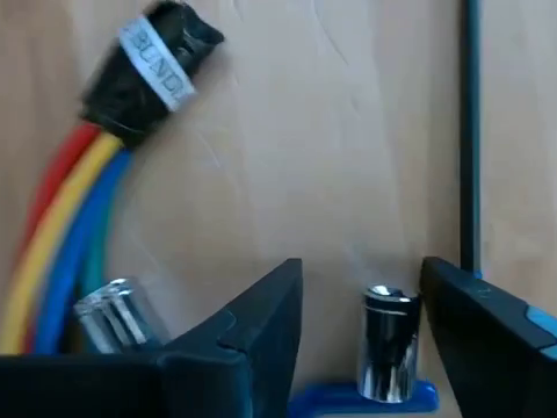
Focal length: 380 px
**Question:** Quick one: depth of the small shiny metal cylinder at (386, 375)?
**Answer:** It's 0.101 m away.

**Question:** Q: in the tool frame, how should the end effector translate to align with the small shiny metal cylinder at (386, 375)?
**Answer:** Adjust 0.004 m to the right and 0.021 m down.

